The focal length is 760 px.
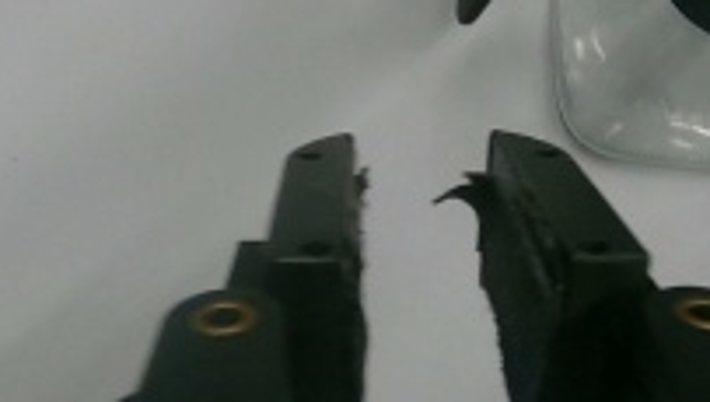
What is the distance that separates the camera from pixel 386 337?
0.644 feet

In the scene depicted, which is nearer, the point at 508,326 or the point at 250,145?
the point at 508,326

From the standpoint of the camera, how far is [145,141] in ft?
0.680

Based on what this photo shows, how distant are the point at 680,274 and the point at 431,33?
10.2 cm

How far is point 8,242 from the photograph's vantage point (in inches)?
7.59

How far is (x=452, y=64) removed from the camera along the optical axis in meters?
0.229

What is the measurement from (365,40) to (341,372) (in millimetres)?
162

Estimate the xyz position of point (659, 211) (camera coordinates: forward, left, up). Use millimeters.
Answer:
(220, -89, -3)

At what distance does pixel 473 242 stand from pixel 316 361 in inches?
5.27

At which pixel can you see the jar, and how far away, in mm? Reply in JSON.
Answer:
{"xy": [694, 96], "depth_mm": 235}

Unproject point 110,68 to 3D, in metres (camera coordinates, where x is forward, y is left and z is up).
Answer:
(0.214, 0.068, 0.037)

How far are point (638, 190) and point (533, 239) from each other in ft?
0.476

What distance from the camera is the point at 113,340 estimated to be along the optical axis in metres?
0.187

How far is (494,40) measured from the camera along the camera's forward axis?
0.235 meters

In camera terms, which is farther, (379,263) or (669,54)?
(669,54)

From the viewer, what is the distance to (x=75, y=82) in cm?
21.1

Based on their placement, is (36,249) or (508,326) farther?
(36,249)

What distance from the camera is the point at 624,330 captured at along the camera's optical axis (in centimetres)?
7.9
